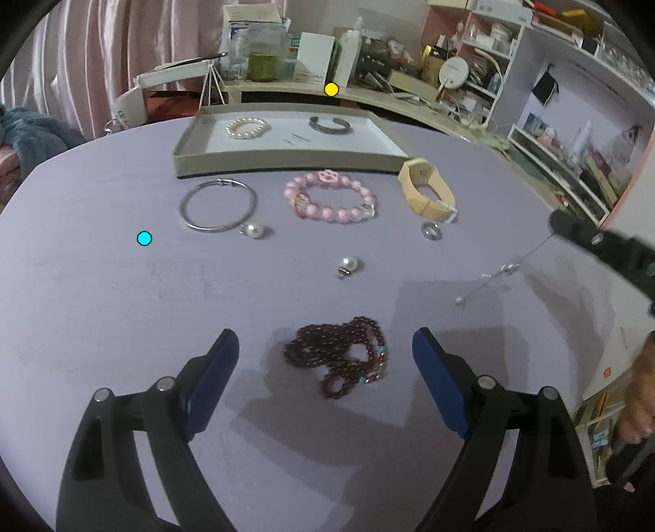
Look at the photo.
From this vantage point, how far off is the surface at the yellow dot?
65.4 centimetres

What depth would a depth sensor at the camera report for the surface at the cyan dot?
16.9 centimetres

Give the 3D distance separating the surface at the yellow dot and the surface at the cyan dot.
74.5 centimetres

